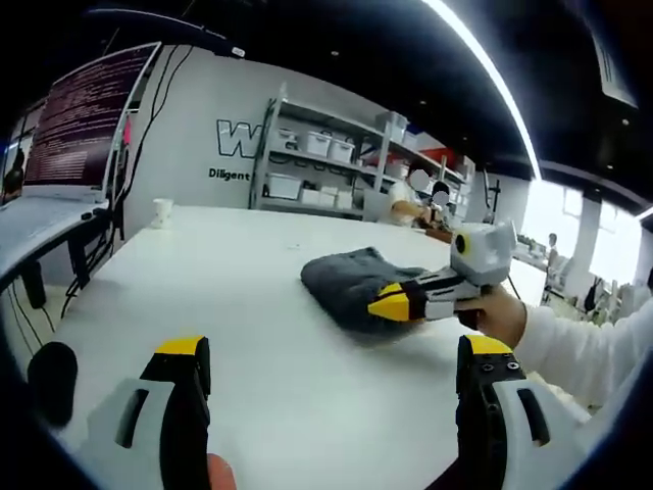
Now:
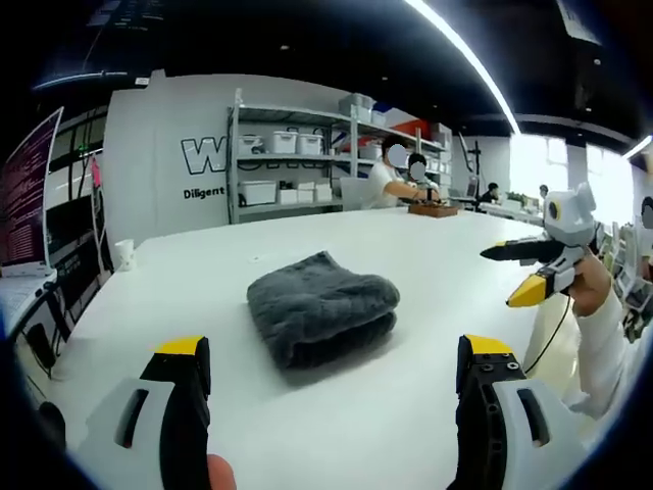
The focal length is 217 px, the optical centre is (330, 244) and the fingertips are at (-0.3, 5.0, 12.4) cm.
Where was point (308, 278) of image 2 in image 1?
[365, 264]
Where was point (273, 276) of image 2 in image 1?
[332, 258]
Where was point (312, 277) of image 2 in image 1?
[368, 264]
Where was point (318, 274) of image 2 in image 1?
[372, 263]
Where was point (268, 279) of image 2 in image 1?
[328, 260]
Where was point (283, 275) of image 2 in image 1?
[340, 258]
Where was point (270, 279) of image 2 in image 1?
[330, 260]
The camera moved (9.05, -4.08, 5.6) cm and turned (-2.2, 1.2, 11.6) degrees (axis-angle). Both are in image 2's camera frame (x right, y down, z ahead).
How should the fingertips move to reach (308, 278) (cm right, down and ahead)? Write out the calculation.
Match in image 1: (365, 264)
Lens distortion: small
Corrected for the turn = (365, 264) rotated by (2.2, -1.2, -11.6) degrees = (363, 249)
Parallax in x = 363 - 308 = 55 px
Pixels from centre = 363 - 330 = 33 px
Depth = (focal length * move right - pixels from centre * move ahead) / parallax = (217 * 9.05 - 33 * 5.6) / 55 = (1963.85 - 184.8) / 55 = 1779.05 / 55 = 32.3 cm
Right of the camera = (x - centre x) * depth / focal length = (308 - 330) * 32.3 / 217 = -3.3 cm
Down from the camera = (y - centre y) * depth / focal length = (278 - 244) * 32.3 / 217 = 5.1 cm
Offset = (right, down, depth) - fingertips = (-3.3, 5.1, 32.3) - (-0.3, 5.0, 12.4) = (-3.0, 0.1, 19.9) cm
Is that point where the fingertips would close? no
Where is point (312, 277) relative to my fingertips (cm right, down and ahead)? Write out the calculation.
Match in image 1: (368, 264)
Lens distortion: small
Corrected for the turn = (368, 264) rotated by (2.2, -1.2, -11.6) degrees = (366, 248)
Parallax in x = 366 - 312 = 54 px
Pixels from centre = 366 - 330 = 36 px
Depth = (focal length * move right - pixels from centre * move ahead) / parallax = (217 * 9.05 - 36 * 5.6) / 54 = (1963.85 - 201.6) / 54 = 1762.25 / 54 = 32.6 cm
Right of the camera = (x - centre x) * depth / focal length = (312 - 330) * 32.6 / 217 = -2.7 cm
Down from the camera = (y - centre y) * depth / focal length = (277 - 244) * 32.6 / 217 = 5.0 cm
Offset = (right, down, depth) - fingertips = (-2.7, 5.0, 32.6) - (-0.3, 5.0, 12.4) = (-2.4, 0.0, 20.2) cm
Is that point where the fingertips would close? no
